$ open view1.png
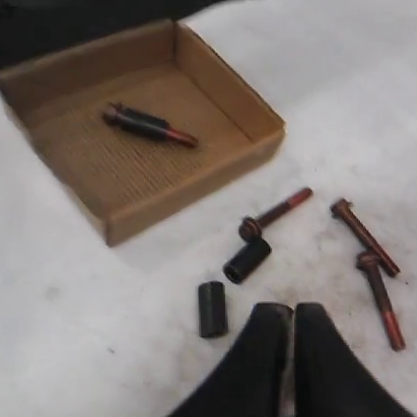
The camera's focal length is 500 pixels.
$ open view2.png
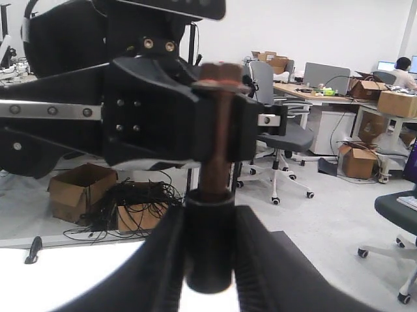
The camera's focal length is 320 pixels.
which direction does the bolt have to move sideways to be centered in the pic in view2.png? right
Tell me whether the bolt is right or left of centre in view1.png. right
